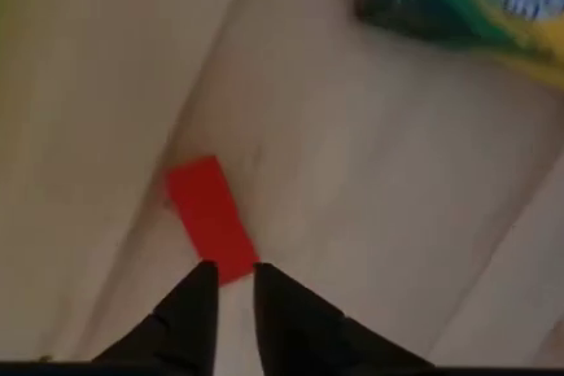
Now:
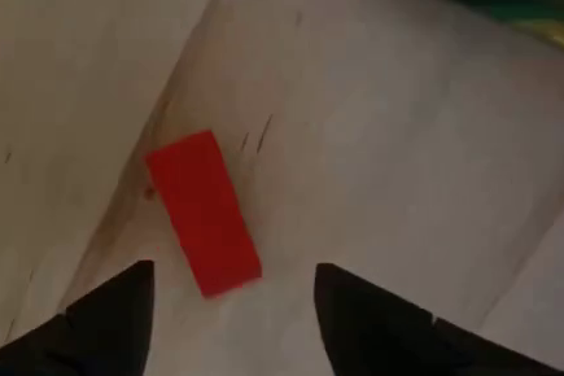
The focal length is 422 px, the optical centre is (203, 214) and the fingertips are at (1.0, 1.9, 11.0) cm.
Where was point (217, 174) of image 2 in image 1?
[218, 189]
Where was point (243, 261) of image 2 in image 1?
[242, 258]
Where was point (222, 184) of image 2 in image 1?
[223, 197]
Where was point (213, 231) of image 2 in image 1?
[217, 234]
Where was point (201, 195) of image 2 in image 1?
[206, 206]
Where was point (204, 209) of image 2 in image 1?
[209, 217]
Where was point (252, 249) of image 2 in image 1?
[250, 247]
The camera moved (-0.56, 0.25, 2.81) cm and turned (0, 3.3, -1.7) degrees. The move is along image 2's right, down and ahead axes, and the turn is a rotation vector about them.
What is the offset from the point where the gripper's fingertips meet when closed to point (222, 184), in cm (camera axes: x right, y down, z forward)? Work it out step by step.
Match in image 1: (223, 197)
Lens distortion: small
With the camera's turn undone = (223, 197) rotated by (0, -3.3, 1.7) degrees = (199, 197)
Parallax in x = 199 - 222 = -23 px
Pixels from centre = 199 - 203 = -4 px
Depth = (focal length * move right - pixels from centre * move ahead) / parallax = (422 * (-0.56) - (-4) * 2.81) / (-23) = (-236.32 - (-11.24)) / (-23) = -225.08 / (-23) = 9.8 cm
Right of the camera = (x - centre x) * depth / focal length = (222 - 203) * 9.8 / 422 = 0.4 cm
Down from the camera = (y - centre y) * depth / focal length = (184 - 214) * 9.8 / 422 = -0.7 cm
Offset = (right, down, depth) - fingertips = (0.4, -0.7, 9.8) - (1.0, 1.9, 11.0) = (-0.6, -2.6, -1.2) cm
Between the fingers? no
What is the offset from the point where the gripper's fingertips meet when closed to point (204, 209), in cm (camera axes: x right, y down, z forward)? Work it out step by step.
Match in image 1: (209, 217)
Lens distortion: small
With the camera's turn undone = (209, 217) rotated by (0, -3.3, 1.7) degrees = (185, 217)
Parallax in x = 185 - 204 = -19 px
Pixels from centre = 185 - 203 = -18 px
Depth = (focal length * move right - pixels from centre * move ahead) / parallax = (422 * (-0.56) - (-18) * 2.81) / (-19) = (-236.32 - (-50.58)) / (-19) = -185.74 / (-19) = 9.8 cm
Right of the camera = (x - centre x) * depth / focal length = (204 - 203) * 9.8 / 422 = 0.0 cm
Down from the camera = (y - centre y) * depth / focal length = (209 - 214) * 9.8 / 422 = -0.1 cm
Offset = (right, down, depth) - fingertips = (0.0, -0.1, 9.8) - (1.0, 1.9, 11.0) = (-1.0, -2.0, -1.2) cm
Between the fingers? no
